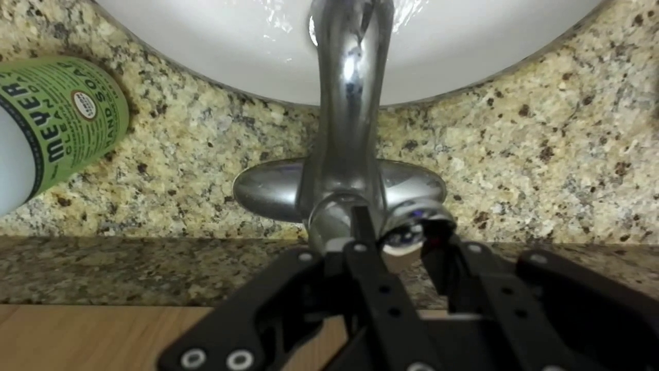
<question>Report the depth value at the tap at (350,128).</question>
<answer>about 7.9 inches</answer>
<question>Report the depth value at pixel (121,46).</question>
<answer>about 9.5 inches</answer>
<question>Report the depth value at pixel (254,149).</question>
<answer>about 10.4 inches</answer>
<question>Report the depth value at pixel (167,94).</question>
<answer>about 9.9 inches</answer>
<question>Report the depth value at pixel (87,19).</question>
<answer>about 9.2 inches</answer>
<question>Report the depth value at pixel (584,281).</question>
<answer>about 4.3 inches</answer>
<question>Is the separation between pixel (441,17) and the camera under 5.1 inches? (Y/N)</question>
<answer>N</answer>
